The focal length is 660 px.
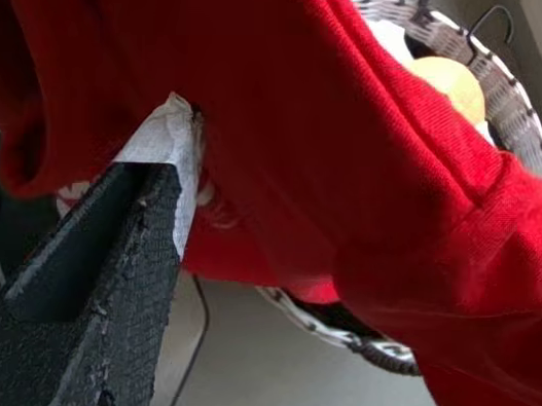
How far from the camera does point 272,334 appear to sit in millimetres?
983

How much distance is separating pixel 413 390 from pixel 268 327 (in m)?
0.23

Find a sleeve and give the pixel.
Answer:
(386,81)

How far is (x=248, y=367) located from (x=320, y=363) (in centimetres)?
10.1

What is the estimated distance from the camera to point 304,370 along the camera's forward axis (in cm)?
98.2

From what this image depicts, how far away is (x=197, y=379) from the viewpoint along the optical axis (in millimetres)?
966

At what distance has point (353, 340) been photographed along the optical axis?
647 millimetres

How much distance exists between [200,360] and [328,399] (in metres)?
0.19

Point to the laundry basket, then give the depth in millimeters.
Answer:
(494, 74), 714 millimeters

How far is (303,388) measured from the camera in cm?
97.9

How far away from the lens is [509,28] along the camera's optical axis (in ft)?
3.46

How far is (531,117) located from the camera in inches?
27.75

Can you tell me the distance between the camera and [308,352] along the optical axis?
98.5 cm

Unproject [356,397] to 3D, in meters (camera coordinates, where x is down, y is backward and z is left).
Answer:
(0.278, -0.984, -0.126)

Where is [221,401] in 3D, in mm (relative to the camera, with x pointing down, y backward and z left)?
(269, -966, 62)
